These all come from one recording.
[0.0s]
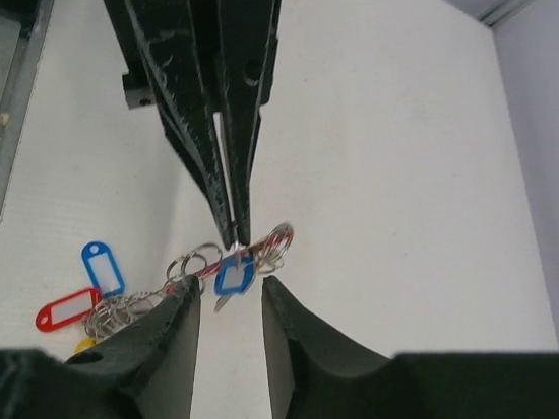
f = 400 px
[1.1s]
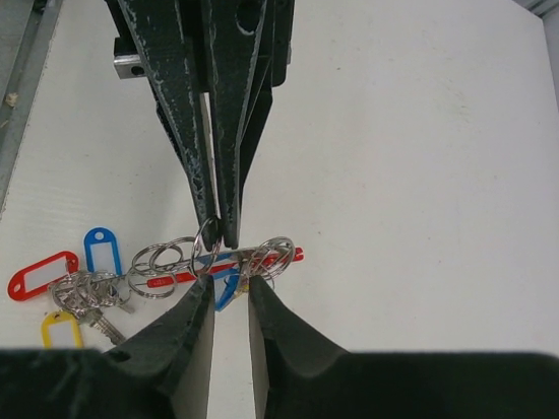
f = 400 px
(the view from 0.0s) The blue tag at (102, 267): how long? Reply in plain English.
Around 4.5 centimetres, longest side.
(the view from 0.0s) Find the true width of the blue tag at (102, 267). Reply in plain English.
Just about 2.2 centimetres.
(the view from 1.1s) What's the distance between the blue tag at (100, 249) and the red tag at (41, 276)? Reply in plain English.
Approximately 4.2 centimetres.
